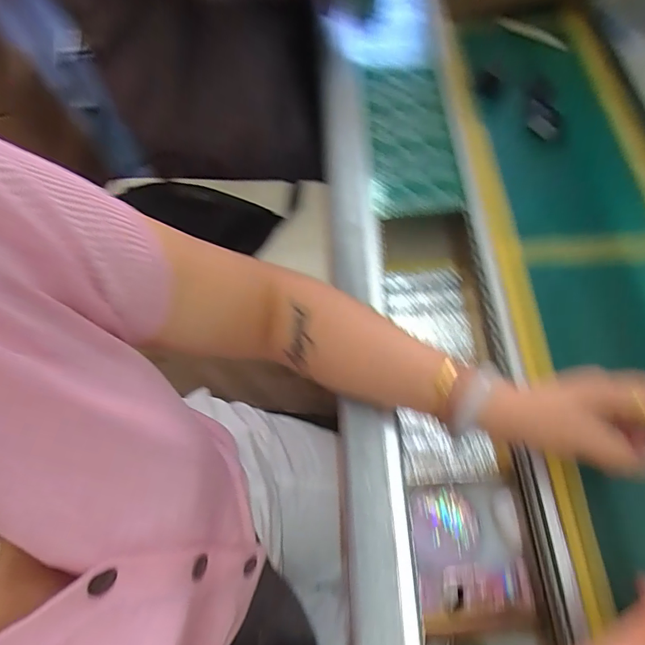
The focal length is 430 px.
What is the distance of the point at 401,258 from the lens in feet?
1.886

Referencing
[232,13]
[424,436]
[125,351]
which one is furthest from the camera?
[232,13]

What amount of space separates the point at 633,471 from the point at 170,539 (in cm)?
29.3

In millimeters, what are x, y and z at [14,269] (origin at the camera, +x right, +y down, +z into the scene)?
(-141, -24, 216)

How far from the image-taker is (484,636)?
33.9 cm

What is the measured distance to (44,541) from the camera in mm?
211

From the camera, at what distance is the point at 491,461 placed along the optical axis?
438 mm

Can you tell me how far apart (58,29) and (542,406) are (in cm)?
204.2

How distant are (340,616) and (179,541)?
0.306 m

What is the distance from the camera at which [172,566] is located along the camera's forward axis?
0.872 ft

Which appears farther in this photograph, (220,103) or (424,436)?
(220,103)

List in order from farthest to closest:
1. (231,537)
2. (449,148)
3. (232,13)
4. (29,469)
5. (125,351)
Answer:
(232,13), (449,148), (231,537), (125,351), (29,469)

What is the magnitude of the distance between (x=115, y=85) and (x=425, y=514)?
3.019ft

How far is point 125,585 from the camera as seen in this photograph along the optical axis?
0.239 meters

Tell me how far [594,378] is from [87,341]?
316 millimetres

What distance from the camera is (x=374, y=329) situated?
13.69 inches

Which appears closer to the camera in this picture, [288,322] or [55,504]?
[55,504]

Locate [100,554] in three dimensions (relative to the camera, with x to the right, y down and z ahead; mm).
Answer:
(-114, 121, 230)

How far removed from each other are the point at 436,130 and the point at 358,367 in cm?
36.0

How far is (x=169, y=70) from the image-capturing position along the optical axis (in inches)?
32.60

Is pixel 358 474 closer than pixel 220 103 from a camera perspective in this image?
Yes

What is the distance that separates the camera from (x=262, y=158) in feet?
3.155

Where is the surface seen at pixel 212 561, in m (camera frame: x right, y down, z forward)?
(-0.074, 0.165, 0.298)
